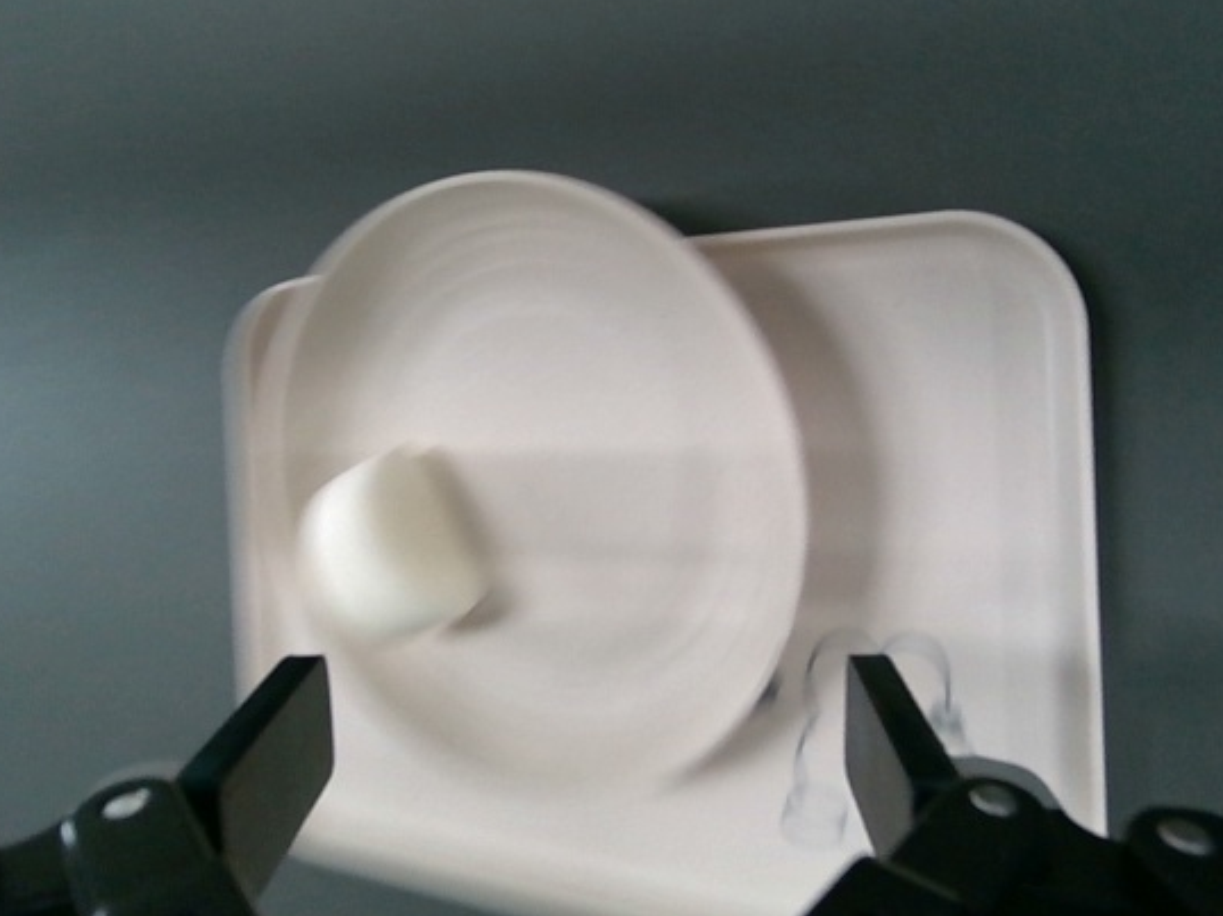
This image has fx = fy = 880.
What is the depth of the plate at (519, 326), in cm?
29.3
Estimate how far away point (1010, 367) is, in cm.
24.1
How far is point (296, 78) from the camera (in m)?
0.343
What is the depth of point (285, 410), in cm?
33.3
